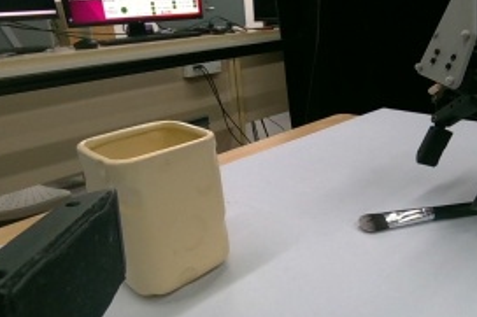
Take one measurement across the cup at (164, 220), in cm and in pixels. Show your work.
Real size ≈ 13.2 cm
Opposite edges: (141, 124), (181, 286)
Size in the image = √((181 − 141)² + (286 − 124)²) = 167 px
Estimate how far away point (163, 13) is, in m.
1.803
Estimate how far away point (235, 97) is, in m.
1.823
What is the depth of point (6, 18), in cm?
148.4
